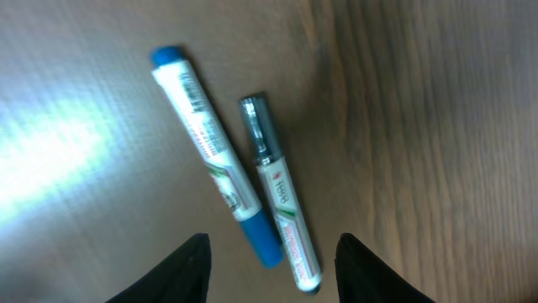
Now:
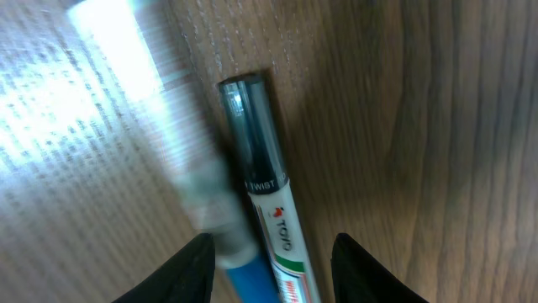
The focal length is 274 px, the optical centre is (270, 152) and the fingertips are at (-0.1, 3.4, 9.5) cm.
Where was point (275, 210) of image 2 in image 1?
[274, 174]
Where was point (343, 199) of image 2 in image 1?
[320, 171]
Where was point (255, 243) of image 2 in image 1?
[259, 202]
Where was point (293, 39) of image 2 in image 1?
[280, 75]
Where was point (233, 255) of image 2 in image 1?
[246, 209]
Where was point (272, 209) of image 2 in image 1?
[272, 174]
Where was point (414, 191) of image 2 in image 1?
[368, 162]
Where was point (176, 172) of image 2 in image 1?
[207, 156]
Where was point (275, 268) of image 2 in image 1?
[275, 218]
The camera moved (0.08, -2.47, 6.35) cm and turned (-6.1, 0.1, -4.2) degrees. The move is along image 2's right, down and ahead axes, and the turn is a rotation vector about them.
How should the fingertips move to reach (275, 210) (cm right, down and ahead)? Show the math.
In image 1: (274, 174)
Lens distortion: small
Corrected for the turn = (274, 174) rotated by (6.1, -0.1, 4.2) degrees = (273, 145)
Disparity in y = 145 − 210 = -65 px
Pixels from centre = 145 − 152 = -7 px
Depth = (focal length × move down − pixels from centre × move ahead) / disparity = (274 × (-2.47) − (-7) × 6.35) / (-65) = (-676.78 − (-44.45)) / (-65) = -632.33 / (-65) = 9.7 cm
Right of the camera = (x − centre x) × depth / focal length = (275 − 270) × 9.7 / 274 = 0.2 cm
Down from the camera = (y − centre y) × depth / focal length = (210 − 152) × 9.7 / 274 = 2.1 cm
Offset = (right, down, depth) − fingertips = (0.2, 2.1, 9.7) − (-0.1, 3.4, 9.5) = (0.3, -1.3, 0.2) cm
Would the fingertips close on that exact spot? maybe
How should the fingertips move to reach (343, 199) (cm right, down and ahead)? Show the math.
In image 1: (320, 171)
Lens distortion: small
Corrected for the turn = (320, 171) rotated by (6.1, -0.1, 4.2) degrees = (319, 145)
Disparity in y = 145 − 199 = -54 px
Pixels from centre = 145 − 152 = -7 px
Depth = (focal length × move down − pixels from centre × move ahead) / disparity = (274 × (-2.47) − (-7) × 6.35) / (-54) = (-676.78 − (-44.45)) / (-54) = -632.33 / (-54) = 11.7 cm
Right of the camera = (x − centre x) × depth / focal length = (343 − 270) × 11.7 / 274 = 3.1 cm
Down from the camera = (y − centre y) × depth / focal length = (199 − 152) × 11.7 / 274 = 2.0 cm
Offset = (right, down, depth) − fingertips = (3.1, 2.0, 11.7) − (-0.1, 3.4, 9.5) = (3.2, -1.4, 2.2) cm
Would the fingertips close on that exact spot? no
